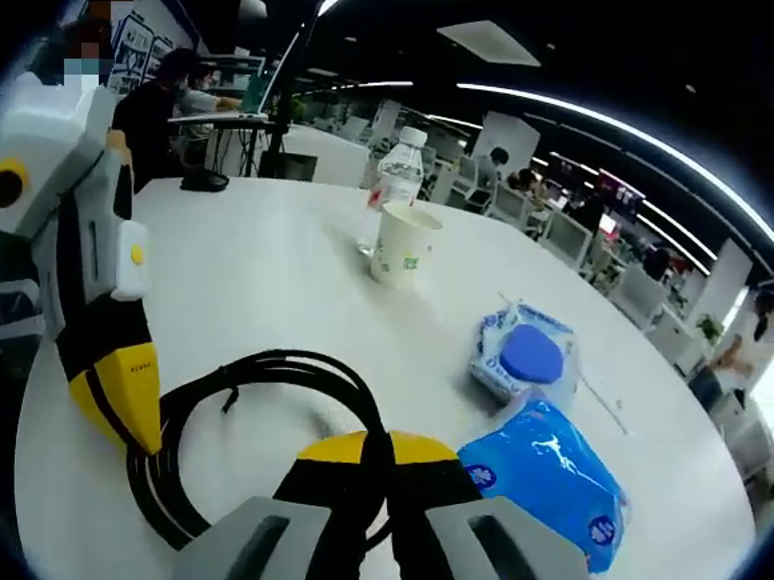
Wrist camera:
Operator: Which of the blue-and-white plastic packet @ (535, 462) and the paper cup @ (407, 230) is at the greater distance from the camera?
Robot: paper cup
